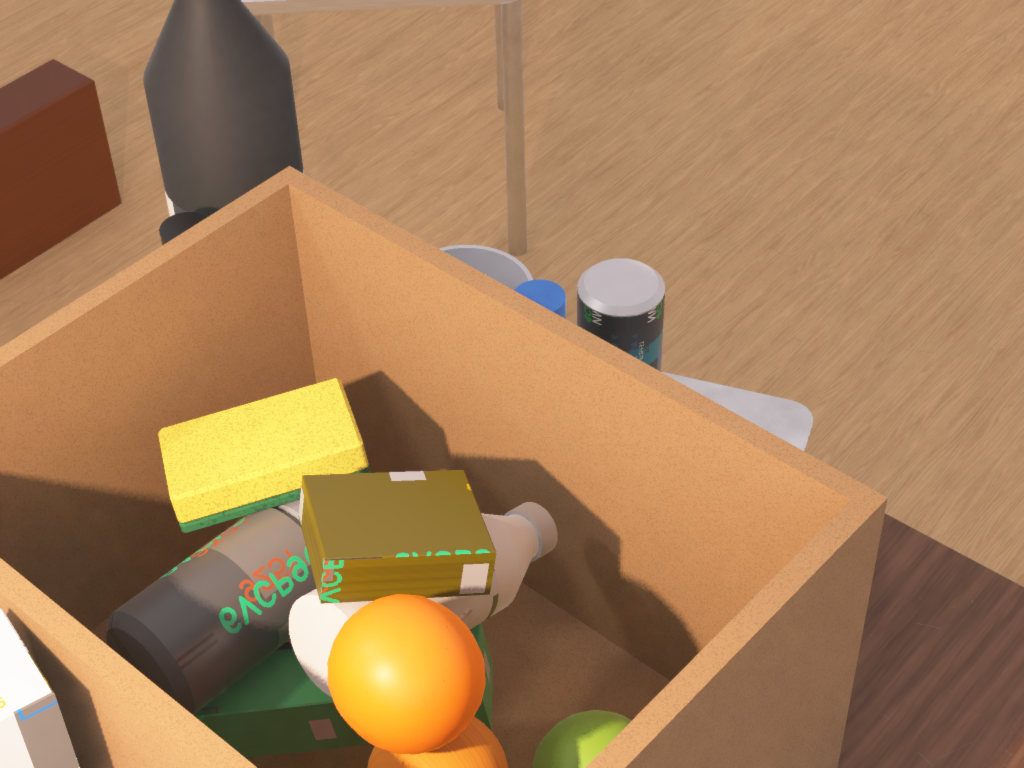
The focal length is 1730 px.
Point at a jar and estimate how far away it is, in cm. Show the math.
Location: (217, 608)
Opposite edges: (191, 555), (264, 657)
Size in the image = sqrt((264 - 191)^2 + (657 - 555)^2) = 125 px
Actual size: about 6.5 cm
Distance = focal length * actual size / size in the image = 1730 * 6.5 / 125 = 90.0 cm
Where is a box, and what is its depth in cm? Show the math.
Location: (395, 535)
Opposite edges: (304, 540), (487, 530)
Size in the image = sqrt((487 - 304)^2 + (540 - 530)^2) = 183 px
Actual size: about 8.9 cm
Distance = focal length * actual size / size in the image = 1730 * 8.9 / 183 = 84.1 cm
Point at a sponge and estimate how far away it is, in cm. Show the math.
Location: (259, 453)
Opposite edges: (167, 482), (356, 426)
Size in the image = sqrt((356 - 167)^2 + (482 - 426)^2) = 197 px
Actual size: about 10.3 cm
Distance = focal length * actual size / size in the image = 1730 * 10.3 / 197 = 90.5 cm
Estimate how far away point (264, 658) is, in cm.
89.9
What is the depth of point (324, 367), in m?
1.064
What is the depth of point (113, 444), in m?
0.962
